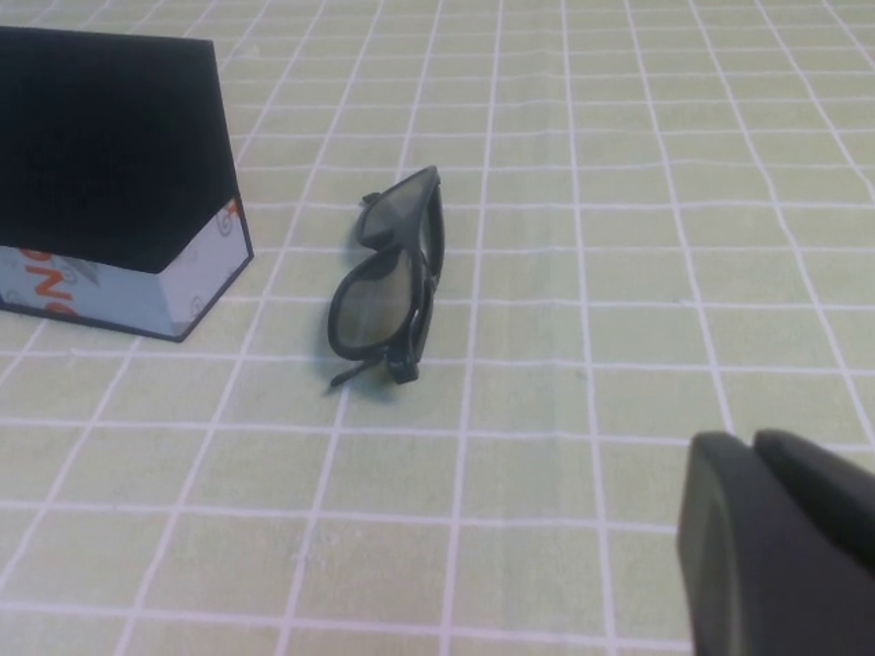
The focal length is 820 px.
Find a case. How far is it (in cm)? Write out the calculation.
Pixel: (116, 178)
Edges: (127, 36), (127, 331)
Apparent size = 331 − 36 = 295 px
True size ≈ 12.5 cm
Depth = focal length × true size / apparent size = 820 × 12.5 / 295 = 34.7 cm
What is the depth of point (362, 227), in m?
0.405
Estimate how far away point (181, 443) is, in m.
0.316
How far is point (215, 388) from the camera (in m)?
0.338
